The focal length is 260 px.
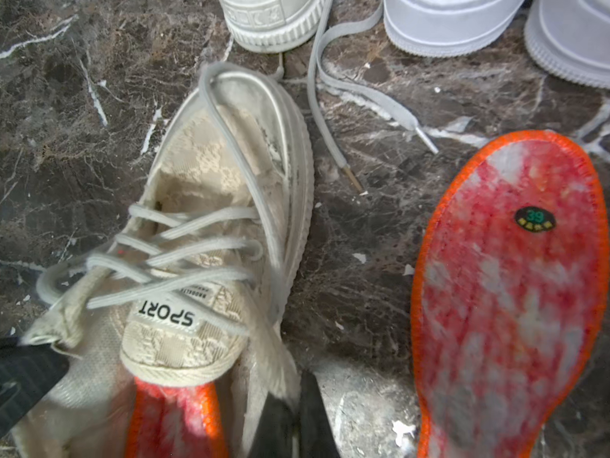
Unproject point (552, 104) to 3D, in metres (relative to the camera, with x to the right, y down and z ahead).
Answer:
(0.132, -0.062, 0.146)

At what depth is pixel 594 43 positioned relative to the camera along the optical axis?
0.396ft

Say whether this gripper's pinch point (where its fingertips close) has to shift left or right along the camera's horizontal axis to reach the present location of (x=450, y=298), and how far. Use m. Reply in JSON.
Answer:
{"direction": "right", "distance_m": 0.076}

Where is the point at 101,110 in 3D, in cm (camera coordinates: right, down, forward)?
(-18.8, -10.2, 22.9)

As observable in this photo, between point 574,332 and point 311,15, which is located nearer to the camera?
point 574,332

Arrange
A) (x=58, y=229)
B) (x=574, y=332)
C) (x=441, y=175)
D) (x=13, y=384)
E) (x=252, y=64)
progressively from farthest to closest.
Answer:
(x=58, y=229) → (x=252, y=64) → (x=441, y=175) → (x=574, y=332) → (x=13, y=384)

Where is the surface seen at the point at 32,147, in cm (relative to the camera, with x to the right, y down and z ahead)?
(-27.6, -7.6, 24.6)

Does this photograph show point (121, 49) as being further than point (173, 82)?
Yes

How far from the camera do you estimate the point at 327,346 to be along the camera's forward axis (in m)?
0.154

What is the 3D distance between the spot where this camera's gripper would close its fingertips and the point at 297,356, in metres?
0.067

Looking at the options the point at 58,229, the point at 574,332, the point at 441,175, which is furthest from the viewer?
the point at 58,229

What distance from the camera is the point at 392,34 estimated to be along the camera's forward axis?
16.3 centimetres

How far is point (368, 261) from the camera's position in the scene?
0.512ft

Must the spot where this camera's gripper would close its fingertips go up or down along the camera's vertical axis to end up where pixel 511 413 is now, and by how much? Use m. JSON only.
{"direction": "down", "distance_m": 0.018}

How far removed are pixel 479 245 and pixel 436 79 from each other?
0.097 m

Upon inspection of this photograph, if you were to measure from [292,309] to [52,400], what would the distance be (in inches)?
4.63

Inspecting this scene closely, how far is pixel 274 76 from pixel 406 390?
0.206 metres

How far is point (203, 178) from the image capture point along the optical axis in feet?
0.470

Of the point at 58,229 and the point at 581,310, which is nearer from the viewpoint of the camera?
the point at 581,310

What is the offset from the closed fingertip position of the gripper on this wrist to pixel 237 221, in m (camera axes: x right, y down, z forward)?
(-0.028, -0.056, 0.028)

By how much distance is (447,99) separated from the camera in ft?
0.523

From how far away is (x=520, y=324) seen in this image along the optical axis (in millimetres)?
119

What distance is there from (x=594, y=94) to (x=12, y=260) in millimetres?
451

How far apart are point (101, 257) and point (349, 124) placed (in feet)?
0.497

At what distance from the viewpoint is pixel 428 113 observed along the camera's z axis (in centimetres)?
16.1

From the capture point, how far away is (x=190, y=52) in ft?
0.699

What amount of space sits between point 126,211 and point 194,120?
0.385ft
